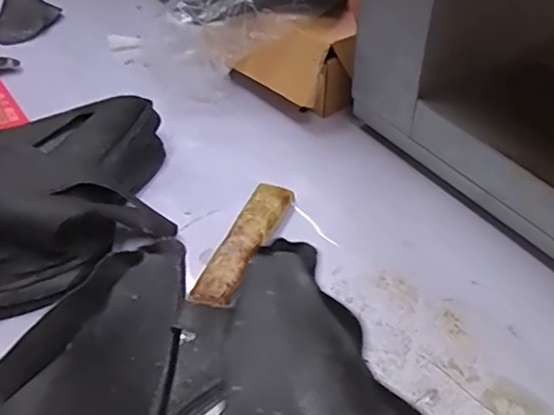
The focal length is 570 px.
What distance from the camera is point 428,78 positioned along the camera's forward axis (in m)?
0.55

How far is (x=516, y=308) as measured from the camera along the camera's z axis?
0.49 metres

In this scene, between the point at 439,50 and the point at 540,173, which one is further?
the point at 439,50

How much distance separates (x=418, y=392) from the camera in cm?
43.8

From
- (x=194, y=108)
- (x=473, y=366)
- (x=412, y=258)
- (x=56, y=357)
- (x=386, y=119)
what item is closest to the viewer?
(x=56, y=357)

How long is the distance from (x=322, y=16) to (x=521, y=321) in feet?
1.36

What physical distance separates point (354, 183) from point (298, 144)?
3.53 inches

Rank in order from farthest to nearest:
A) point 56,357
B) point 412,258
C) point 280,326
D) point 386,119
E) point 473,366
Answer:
point 386,119 → point 412,258 → point 473,366 → point 56,357 → point 280,326

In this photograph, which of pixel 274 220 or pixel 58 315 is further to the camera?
pixel 274 220

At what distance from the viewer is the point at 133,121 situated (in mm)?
612

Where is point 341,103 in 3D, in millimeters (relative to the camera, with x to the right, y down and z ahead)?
(82, -128, 703)

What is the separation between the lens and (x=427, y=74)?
21.77 inches

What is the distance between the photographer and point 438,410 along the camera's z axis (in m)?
0.43

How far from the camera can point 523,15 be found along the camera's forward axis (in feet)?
2.06

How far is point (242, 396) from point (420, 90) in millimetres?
437

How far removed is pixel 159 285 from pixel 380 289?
1.034 ft

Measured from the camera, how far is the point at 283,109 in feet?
2.31

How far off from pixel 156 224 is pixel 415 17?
0.997 ft

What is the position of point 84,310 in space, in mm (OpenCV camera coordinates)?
(-75, 41, 236)

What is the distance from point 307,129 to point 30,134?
0.29 m

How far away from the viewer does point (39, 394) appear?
22.4cm

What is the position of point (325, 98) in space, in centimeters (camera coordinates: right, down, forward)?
(6.1, -13.0, 68.0)
